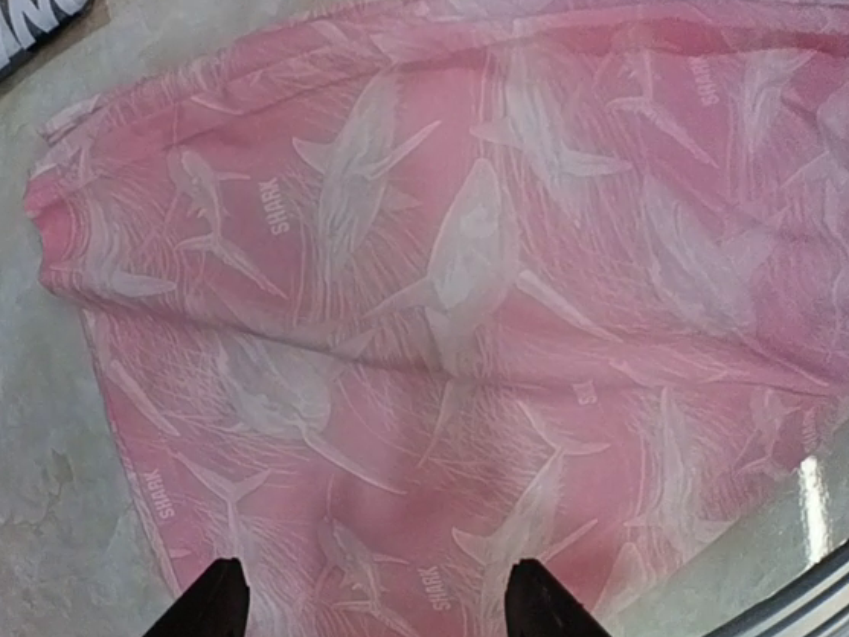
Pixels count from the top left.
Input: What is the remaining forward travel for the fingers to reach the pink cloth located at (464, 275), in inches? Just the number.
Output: 5.6
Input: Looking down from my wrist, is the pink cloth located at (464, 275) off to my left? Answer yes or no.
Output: No.
